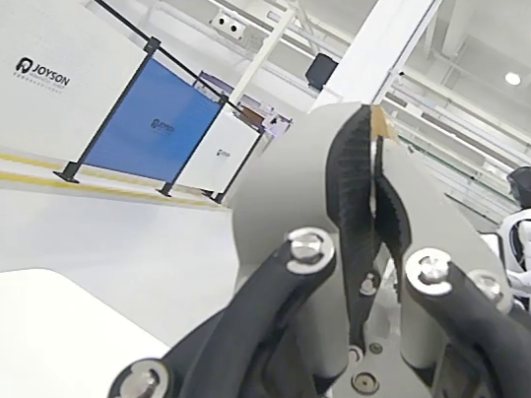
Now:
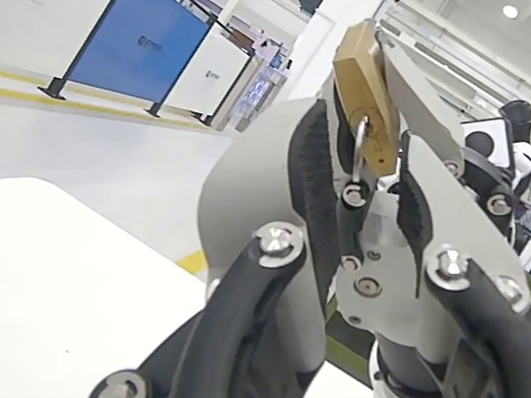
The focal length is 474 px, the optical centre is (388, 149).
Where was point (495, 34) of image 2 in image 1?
[499, 101]
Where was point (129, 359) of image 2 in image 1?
out of view
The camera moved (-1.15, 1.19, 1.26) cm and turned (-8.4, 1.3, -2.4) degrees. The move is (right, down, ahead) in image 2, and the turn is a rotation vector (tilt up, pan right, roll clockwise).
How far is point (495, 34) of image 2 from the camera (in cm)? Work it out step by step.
Match in image 1: (499, 101)
Lens distortion: small
With the camera's turn undone = (499, 101) rotated by (8.4, -1.3, 2.4) degrees = (494, 34)
Parallax in x = 494 − 495 = -1 px, too small to triangulate
Depth ≈ 703.5 cm
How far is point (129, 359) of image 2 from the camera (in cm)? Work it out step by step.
Match in image 1: out of view, so can't triangulate
Depth ≈ 42.5 cm
